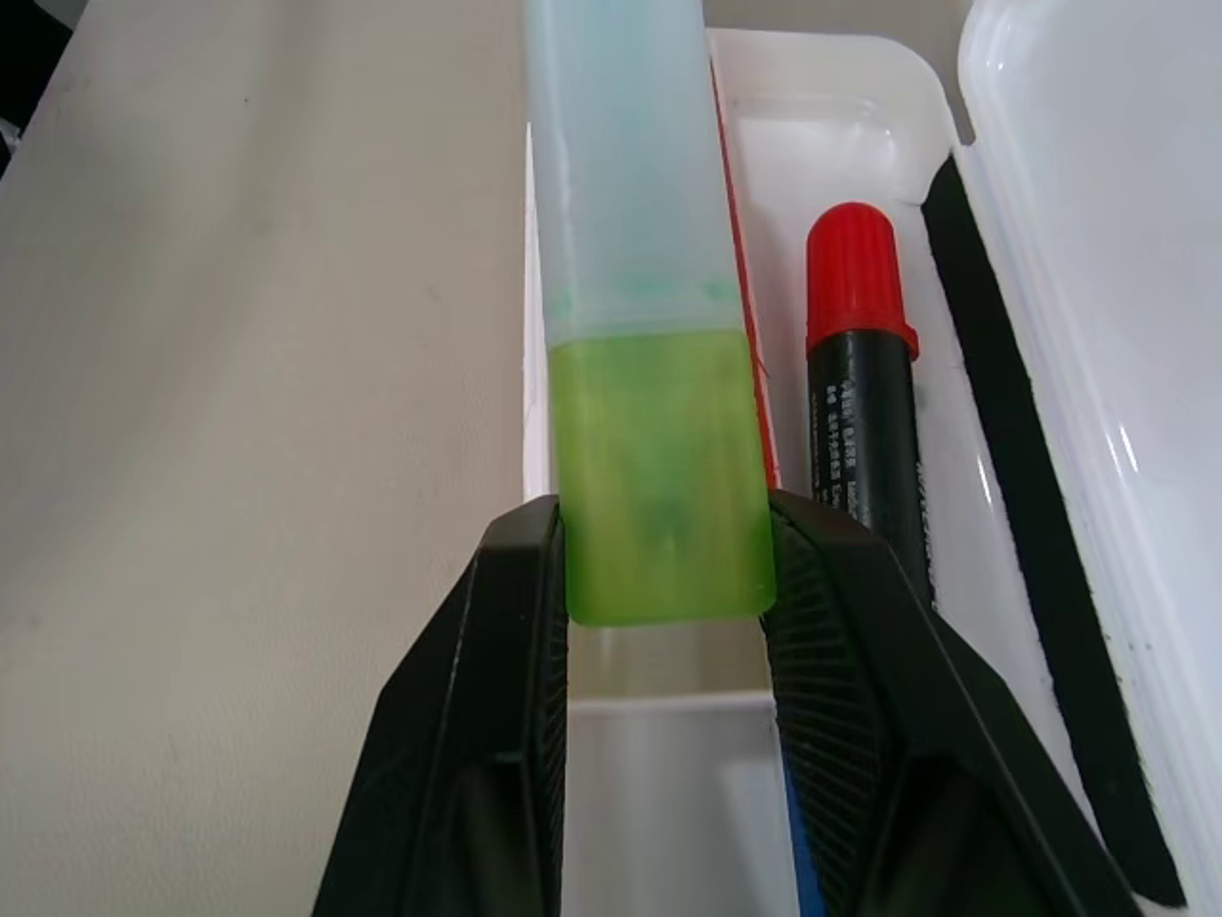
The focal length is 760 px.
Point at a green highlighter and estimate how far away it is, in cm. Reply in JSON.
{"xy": [659, 459], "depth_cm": 9.1}
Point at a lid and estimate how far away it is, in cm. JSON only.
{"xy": [1135, 362], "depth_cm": 13.5}
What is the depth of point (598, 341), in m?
0.095
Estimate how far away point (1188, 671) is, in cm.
11.7
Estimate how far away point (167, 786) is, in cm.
11.6
